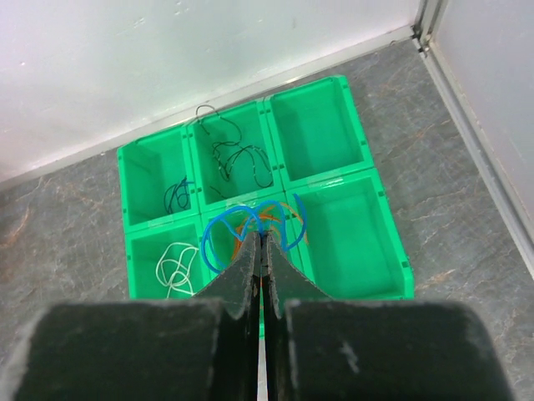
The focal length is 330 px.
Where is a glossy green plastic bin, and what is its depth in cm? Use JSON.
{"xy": [319, 141], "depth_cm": 52.0}
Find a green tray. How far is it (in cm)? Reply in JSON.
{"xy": [154, 162], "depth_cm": 57.7}
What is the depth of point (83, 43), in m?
0.435
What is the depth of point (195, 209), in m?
0.454
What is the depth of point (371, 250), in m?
0.460
